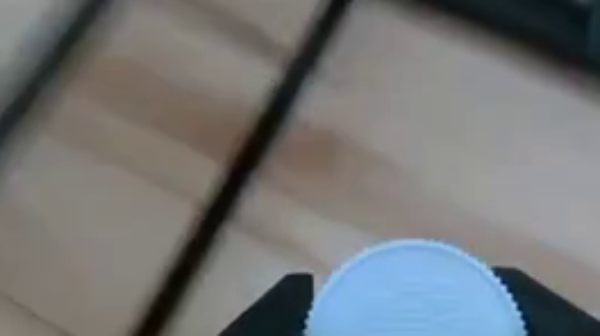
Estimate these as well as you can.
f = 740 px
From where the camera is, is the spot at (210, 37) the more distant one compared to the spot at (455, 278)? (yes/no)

Yes.

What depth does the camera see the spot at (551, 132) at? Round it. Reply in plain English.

27 cm.

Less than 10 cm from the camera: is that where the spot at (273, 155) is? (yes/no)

No.

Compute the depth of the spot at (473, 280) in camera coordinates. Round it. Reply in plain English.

Around 8 cm.

